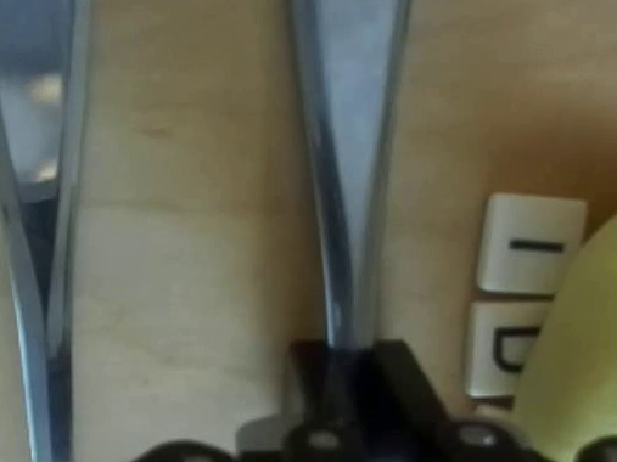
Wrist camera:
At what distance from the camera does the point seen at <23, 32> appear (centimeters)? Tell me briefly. Depth: 14.9 centimetres.
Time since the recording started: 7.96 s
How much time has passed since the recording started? 7.96 s
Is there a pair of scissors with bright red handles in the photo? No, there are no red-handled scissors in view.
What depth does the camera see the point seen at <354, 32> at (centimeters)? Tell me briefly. It's roughly 16.2 centimetres from the lens.
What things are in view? There are shiny metal items, two white tiles with black markings, a rounded yellow-green object, black gripper parts and a wooden surface.
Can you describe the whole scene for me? A pale wooden surface is seen close up, with a shiny metal utensil in the middle running down to black gripper parts at the bottom edge. More shiny metal is on the left, and on the right are two white tiles with black markings beside a rounded yellow-green object.
